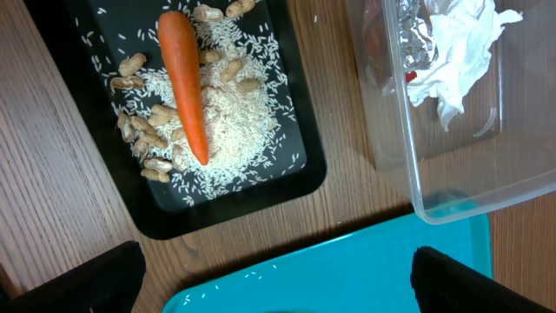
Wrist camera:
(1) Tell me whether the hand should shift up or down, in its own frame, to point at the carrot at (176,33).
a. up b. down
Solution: a.
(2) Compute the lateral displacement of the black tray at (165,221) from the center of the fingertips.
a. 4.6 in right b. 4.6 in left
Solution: b.
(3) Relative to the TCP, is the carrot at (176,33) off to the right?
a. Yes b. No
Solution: b.
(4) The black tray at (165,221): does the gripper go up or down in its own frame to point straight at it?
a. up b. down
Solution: b.
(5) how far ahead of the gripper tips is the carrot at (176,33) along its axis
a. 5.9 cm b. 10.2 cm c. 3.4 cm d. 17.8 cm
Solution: d.
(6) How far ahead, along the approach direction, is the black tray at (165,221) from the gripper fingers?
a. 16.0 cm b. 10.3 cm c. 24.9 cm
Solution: a.
